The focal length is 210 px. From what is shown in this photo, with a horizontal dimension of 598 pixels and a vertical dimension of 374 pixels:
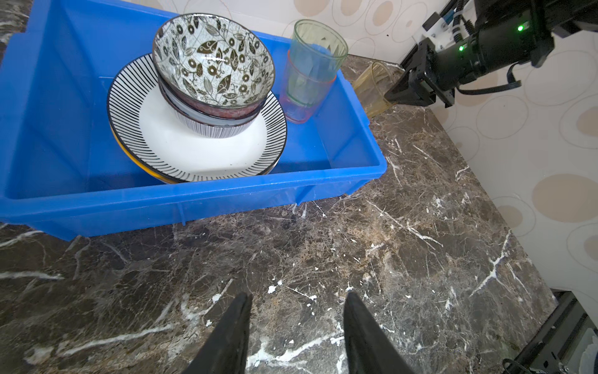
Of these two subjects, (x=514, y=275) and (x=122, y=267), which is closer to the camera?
(x=122, y=267)

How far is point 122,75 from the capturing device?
236 millimetres

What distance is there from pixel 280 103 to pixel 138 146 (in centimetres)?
21.9

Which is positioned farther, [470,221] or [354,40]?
[354,40]

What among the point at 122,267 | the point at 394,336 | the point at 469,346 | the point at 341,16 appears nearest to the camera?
the point at 122,267

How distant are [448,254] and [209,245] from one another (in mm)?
423

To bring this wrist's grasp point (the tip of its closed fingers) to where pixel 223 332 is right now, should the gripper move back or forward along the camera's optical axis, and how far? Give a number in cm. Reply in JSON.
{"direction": "back", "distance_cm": 2.3}

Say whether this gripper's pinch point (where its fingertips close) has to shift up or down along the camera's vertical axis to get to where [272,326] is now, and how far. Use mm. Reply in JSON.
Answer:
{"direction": "down", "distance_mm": 100}

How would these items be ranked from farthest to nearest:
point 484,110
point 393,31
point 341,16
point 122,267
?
1. point 393,31
2. point 484,110
3. point 341,16
4. point 122,267

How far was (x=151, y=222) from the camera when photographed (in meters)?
0.228

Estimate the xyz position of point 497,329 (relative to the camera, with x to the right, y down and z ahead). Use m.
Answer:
(0.347, 0.230, 0.361)

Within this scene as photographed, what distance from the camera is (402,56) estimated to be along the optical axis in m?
0.726

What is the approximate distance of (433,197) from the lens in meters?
0.457

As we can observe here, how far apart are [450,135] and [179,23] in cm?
75.8

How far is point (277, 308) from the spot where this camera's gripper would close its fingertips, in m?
0.182

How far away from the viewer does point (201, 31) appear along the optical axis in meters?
0.237

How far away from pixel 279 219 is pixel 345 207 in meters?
0.120

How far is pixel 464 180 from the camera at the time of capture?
0.532 m

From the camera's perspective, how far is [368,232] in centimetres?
35.2

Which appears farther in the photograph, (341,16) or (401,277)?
(341,16)

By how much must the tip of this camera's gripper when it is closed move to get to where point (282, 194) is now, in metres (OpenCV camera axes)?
(-0.017, -0.042, 0.175)

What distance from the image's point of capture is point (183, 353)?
206mm

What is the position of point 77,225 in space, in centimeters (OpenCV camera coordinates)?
(-19.0, 3.1, 18.1)

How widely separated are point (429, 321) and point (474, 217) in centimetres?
28.7

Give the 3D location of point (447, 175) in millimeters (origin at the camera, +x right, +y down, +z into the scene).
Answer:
(371, -27, 515)

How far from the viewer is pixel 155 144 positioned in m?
0.241

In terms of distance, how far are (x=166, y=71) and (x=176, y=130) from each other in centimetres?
7.6
